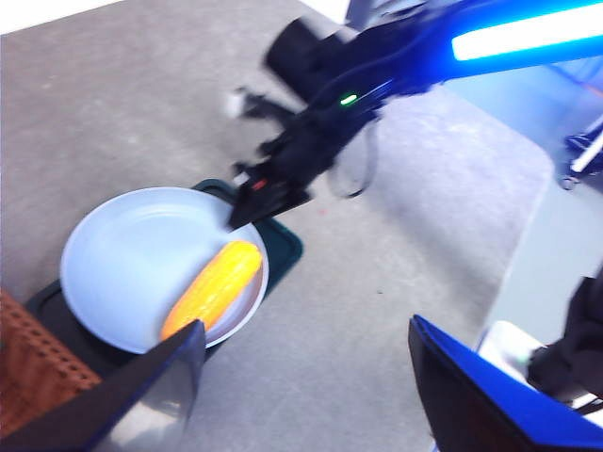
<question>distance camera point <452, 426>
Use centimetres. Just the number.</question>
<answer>9.4</answer>
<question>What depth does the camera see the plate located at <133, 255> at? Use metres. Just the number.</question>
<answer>0.477</answer>
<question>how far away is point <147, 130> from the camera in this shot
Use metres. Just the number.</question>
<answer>0.605</answer>
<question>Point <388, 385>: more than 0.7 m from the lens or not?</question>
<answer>no</answer>
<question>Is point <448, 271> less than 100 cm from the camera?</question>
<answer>yes</answer>
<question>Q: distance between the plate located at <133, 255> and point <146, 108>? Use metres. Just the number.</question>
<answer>0.261</answer>
